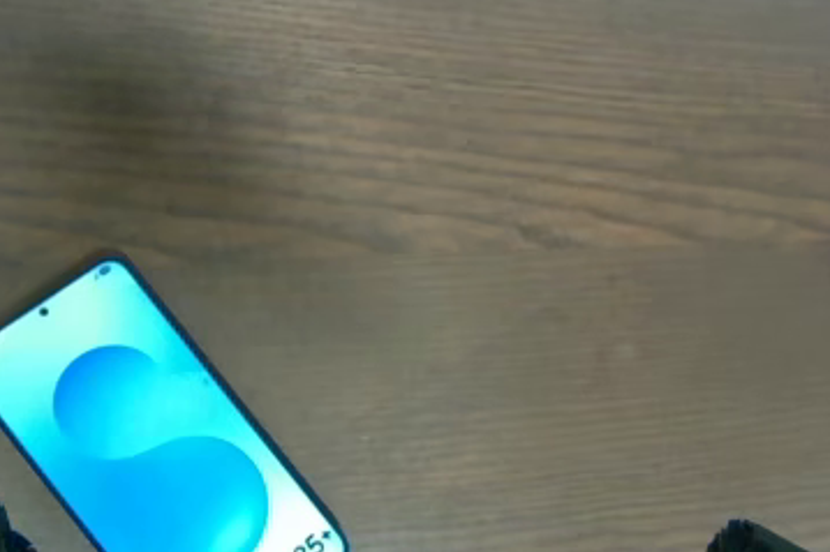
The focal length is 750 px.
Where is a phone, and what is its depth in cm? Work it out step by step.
Position in the image: (199, 513)
Edges: (80, 524), (237, 399)
Size in the image = √((237 - 80)² + (524 - 399)²) = 201 px
True size ≈ 7.4 cm
Depth = focal length × true size / size in the image = 750 × 7.4 / 201 = 27.6 cm
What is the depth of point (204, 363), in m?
0.305
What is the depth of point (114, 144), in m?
0.327
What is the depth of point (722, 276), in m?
0.403
